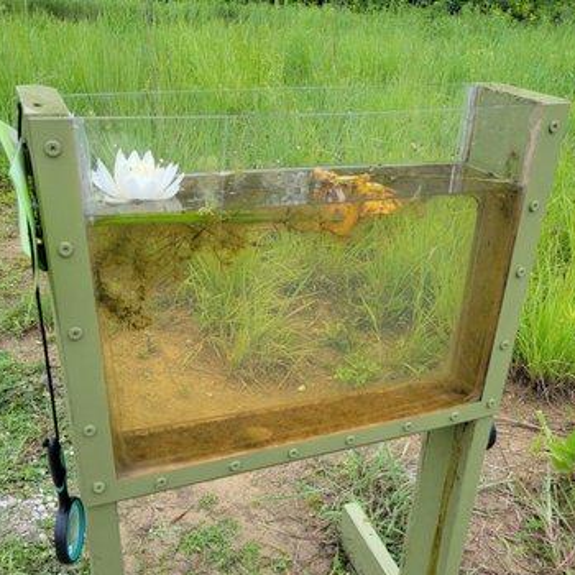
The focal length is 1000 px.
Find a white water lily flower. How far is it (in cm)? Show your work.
Pixel: (137, 179)
Endpoints: (92, 178), (181, 179)
Span in pixels = √((181 − 92)² + (179 − 178)²) = 89 px
Physical span ≈ 10.7 cm
Depth = focal length × physical span / span in pixels = 1000 × 10.7 / 89 = 120.2 cm
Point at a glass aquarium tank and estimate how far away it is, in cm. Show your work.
Pixel: (285, 262)
Endpoints: (97, 298), (515, 219)
Span in pixels = √((515 − 97)² + (298 − 219)²) = 425 px
Physical span ≈ 57.0 cm
Depth = focal length × physical span / span in pixels = 1000 × 57.0 / 425 = 134.1 cm
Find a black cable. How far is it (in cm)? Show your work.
Pixel: (48, 363)
Endpoints: (36, 283), (58, 441)
Span in pixels = √((58 − 36)² + (441 − 283)²) = 160 px
Physical span ≈ 22.1 cm
Depth = focal length × physical span / span in pixels = 1000 × 22.1 / 160 = 138.1 cm
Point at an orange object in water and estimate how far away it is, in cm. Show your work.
Pixel: (350, 199)
Endpoints: (314, 196), (400, 204)
Span in pixels = √((400 − 314)² + (204 − 196)²) = 86 px
Physical span ≈ 11.2 cm
Depth = focal length × physical span / span in pixels = 1000 × 11.2 / 86 = 130.2 cm
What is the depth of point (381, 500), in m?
2.205
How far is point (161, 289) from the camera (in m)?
1.248
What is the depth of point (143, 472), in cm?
131.1
